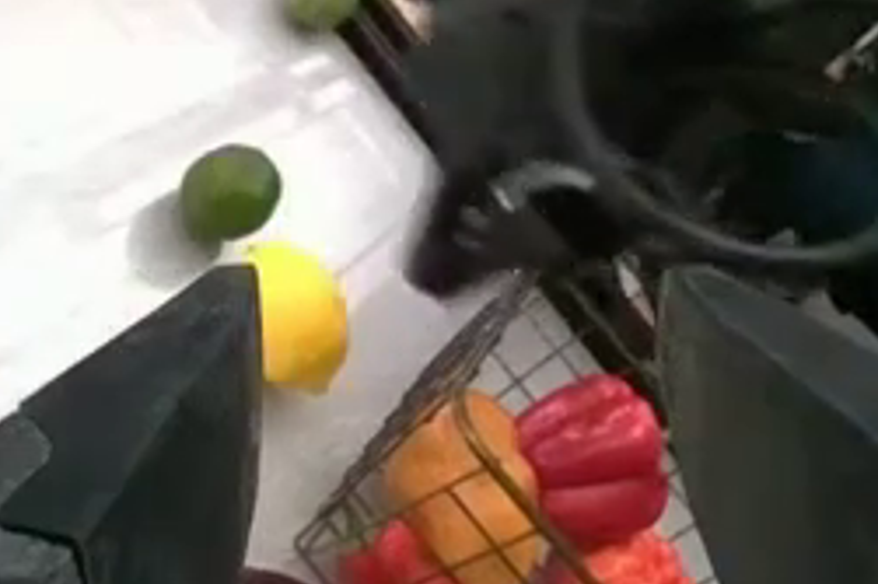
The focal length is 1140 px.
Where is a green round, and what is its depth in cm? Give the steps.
Pixel: (232, 187)
Opposite edges: (178, 205), (277, 181)
Size in pixels = sqrt((277 - 178)^2 + (205 - 181)^2) = 102 px
Real size ≈ 4.8 cm
Depth = focal length * real size / size in pixels = 1140 * 4.8 / 102 = 53.6 cm
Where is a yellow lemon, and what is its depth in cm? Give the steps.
Pixel: (302, 305)
Opposite edges: (293, 246), (310, 388)
Size in pixels = sqrt((310 - 293)^2 + (388 - 246)^2) = 143 px
Real size ≈ 6.4 cm
Depth = focal length * real size / size in pixels = 1140 * 6.4 / 143 = 51.0 cm
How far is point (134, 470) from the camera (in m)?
0.067
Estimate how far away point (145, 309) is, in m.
0.498
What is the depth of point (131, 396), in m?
0.077
